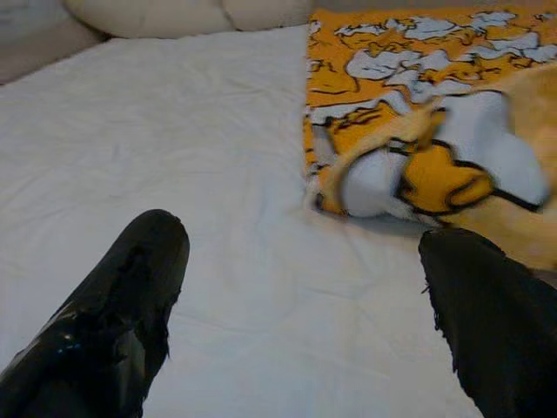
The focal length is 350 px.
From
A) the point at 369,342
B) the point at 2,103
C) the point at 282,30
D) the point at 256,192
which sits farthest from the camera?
the point at 282,30

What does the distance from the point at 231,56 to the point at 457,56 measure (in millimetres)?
507

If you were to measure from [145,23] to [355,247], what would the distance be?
42.48 inches

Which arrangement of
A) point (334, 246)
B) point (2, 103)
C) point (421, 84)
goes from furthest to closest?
point (2, 103)
point (421, 84)
point (334, 246)

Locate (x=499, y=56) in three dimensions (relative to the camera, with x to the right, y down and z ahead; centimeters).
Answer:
(42.7, -29.3, 68.3)

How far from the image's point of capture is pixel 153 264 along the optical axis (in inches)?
3.05

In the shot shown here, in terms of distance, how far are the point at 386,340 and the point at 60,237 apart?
1.121ft

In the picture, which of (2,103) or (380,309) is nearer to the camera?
(380,309)

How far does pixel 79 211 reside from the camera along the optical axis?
16.21 inches

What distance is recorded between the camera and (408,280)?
0.287 meters

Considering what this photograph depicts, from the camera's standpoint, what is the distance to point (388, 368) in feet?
0.787

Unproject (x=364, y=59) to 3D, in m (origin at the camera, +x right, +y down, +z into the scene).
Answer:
(0.177, -0.306, 0.732)

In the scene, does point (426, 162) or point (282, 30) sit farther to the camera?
point (282, 30)

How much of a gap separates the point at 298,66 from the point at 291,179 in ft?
1.438

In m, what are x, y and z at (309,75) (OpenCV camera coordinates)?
(0.058, -0.254, 0.681)

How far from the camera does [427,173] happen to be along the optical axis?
0.277 metres

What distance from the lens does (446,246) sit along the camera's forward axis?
0.297ft

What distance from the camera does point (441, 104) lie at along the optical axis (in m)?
0.322

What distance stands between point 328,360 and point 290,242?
11.7 centimetres

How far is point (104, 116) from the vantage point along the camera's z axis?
2.090 feet

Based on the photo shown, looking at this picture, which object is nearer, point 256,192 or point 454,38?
point 256,192

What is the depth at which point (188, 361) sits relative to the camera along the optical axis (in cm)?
25.8

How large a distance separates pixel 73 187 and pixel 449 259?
481 millimetres
